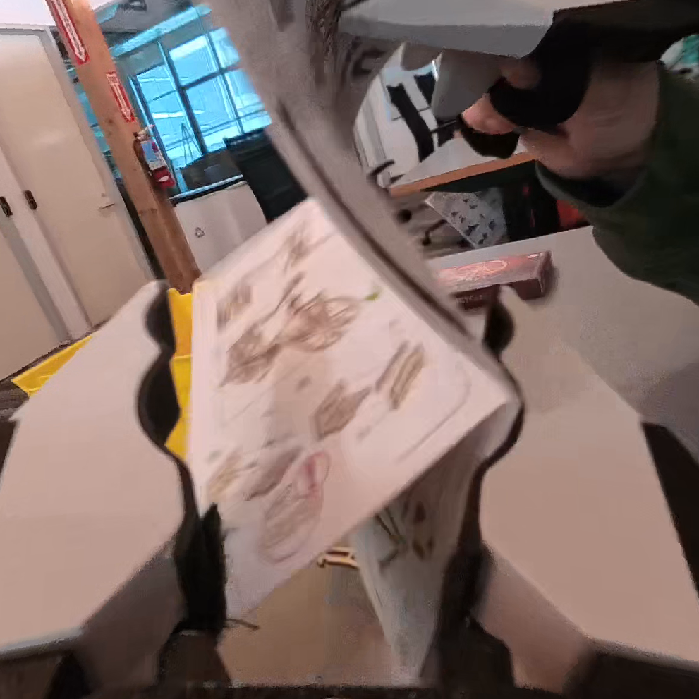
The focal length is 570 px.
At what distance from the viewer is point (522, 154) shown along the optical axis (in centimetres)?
164.7

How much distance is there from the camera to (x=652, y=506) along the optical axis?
78 millimetres

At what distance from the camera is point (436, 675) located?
0.122m

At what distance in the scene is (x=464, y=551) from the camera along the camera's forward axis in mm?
77

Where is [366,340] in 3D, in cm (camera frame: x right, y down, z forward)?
(0.4, -0.2, 13.0)

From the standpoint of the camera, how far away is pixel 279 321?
0.164m

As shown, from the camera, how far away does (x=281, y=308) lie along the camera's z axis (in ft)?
0.551

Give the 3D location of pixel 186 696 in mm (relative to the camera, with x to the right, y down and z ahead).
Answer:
(-15, 32, 52)

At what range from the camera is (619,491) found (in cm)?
8.0

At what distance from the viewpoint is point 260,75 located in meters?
0.103

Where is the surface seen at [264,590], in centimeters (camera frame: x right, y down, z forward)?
(-1.6, 4.4, 10.5)

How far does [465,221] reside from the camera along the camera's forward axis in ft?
9.483
